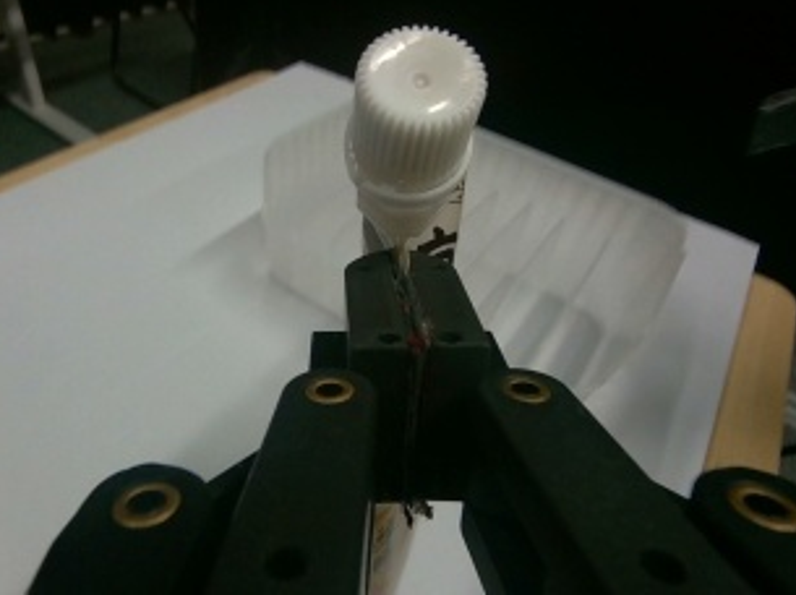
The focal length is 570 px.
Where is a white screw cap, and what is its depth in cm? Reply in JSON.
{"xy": [416, 110], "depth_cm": 7.8}
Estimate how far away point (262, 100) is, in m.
0.59
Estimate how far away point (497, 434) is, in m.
0.07
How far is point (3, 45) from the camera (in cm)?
199.3
